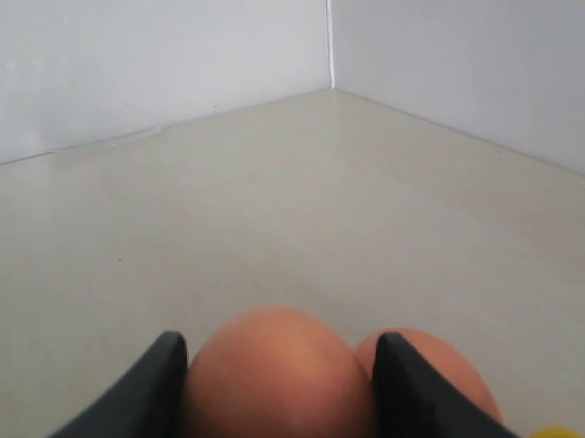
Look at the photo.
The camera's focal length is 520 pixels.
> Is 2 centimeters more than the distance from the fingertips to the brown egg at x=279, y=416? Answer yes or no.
No.
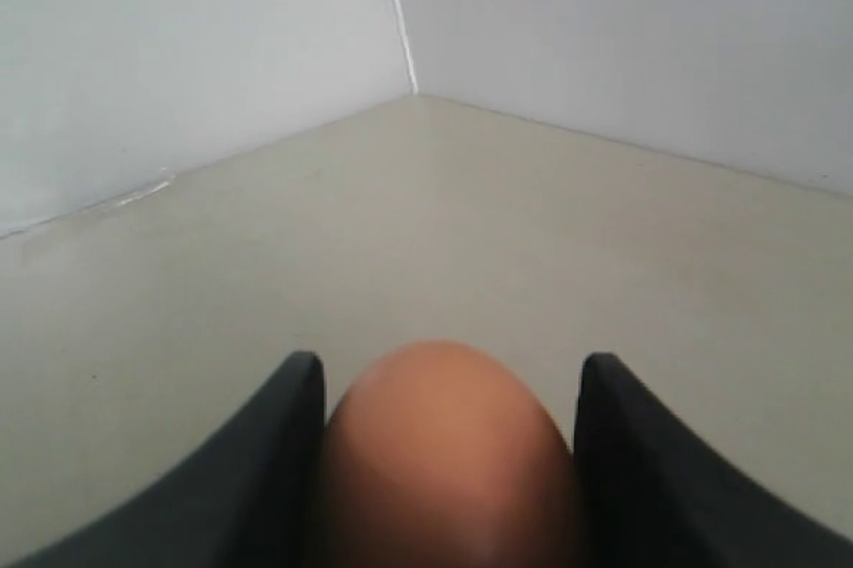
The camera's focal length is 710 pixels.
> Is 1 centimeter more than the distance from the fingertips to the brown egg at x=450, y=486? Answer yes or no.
No.
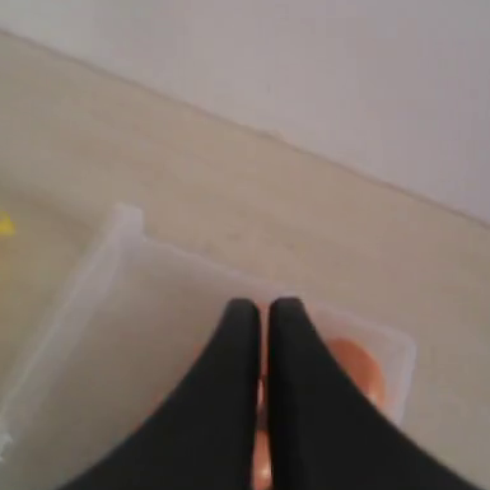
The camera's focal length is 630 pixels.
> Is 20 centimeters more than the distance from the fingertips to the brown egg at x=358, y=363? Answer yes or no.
No.
